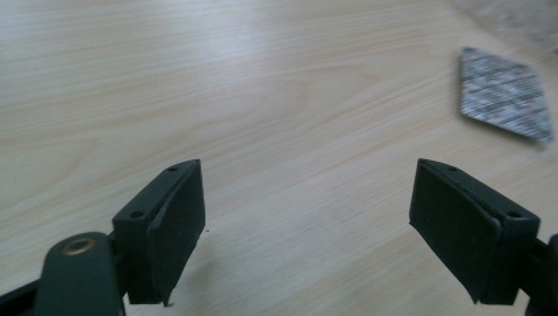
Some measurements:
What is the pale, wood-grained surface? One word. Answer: table
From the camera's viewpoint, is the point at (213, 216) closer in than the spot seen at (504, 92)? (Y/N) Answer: Y
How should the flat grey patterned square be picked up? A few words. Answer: Gently, by opposite edges
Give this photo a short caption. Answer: Open black gripper over pale wood
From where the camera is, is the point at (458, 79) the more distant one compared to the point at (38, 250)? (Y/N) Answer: Y
